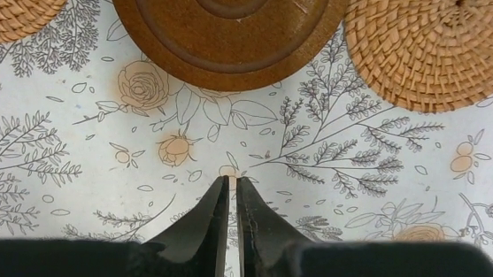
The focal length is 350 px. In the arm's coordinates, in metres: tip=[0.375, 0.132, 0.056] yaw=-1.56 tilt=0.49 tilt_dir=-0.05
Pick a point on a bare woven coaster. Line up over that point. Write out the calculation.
Bare woven coaster: pixel (430, 14)
Going straight down, the gripper lands at: (230, 142)
Error right in the image ≈ 0.097 m
Error up in the image ≈ 0.068 m
Image right, in the arm's axes = (cos(yaw), sin(yaw)) = (cos(-1.56), sin(-1.56)) = (0.011, -1.000)
Image up, in the arm's axes = (-sin(yaw), cos(yaw)) = (1.000, 0.011)
Move = error right × image right + error up × image up = 0.097 × (0.011, -1.000) + 0.068 × (1.000, 0.011) = (0.069, -0.096) m
Goal = tip + move = (0.375, 0.132) + (0.069, -0.096) = (0.444, 0.036) m
Length of the move = √(0.069² + (-0.096)²) = 0.118 m
Lined up before moving (within 0.02 m)? 0.118 ≥ 0.02, so no
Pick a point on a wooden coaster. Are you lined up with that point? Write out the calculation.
Wooden coaster: pixel (229, 5)
Going straight down, the gripper lands at: (230, 142)
Error right in the image ≈ 0.000 m
Error up in the image ≈ 0.072 m
Image right, in the arm's axes = (cos(yaw), sin(yaw)) = (cos(-1.56), sin(-1.56)) = (0.011, -1.000)
Image up, in the arm's axes = (-sin(yaw), cos(yaw)) = (1.000, 0.011)
Move = error right × image right + error up × image up = 0.000 × (0.011, -1.000) + 0.072 × (1.000, 0.011) = (0.072, 0.001) m
Goal = tip + move = (0.375, 0.132) + (0.072, 0.001) = (0.447, 0.133) m
Length of the move = √(0.072² + 0.001²) = 0.072 m
Lined up (within 0.02 m)? 0.072 ≥ 0.02, so no
